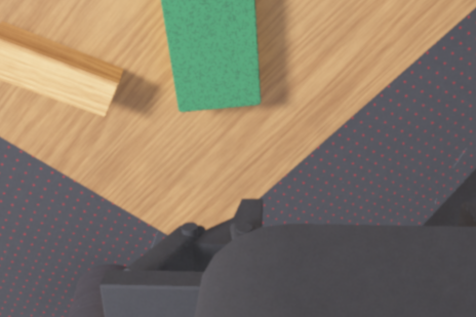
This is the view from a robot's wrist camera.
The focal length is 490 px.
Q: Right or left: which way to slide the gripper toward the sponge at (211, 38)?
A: left
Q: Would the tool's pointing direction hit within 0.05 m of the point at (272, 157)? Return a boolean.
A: false
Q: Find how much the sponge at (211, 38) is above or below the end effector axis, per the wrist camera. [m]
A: up: 0.003 m
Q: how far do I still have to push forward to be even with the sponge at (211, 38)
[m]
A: 0.253 m
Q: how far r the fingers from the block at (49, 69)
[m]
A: 0.311 m
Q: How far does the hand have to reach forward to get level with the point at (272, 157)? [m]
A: 0.309 m
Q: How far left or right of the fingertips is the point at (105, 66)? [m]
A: left: 0.166 m
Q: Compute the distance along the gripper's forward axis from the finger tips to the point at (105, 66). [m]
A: 0.265 m
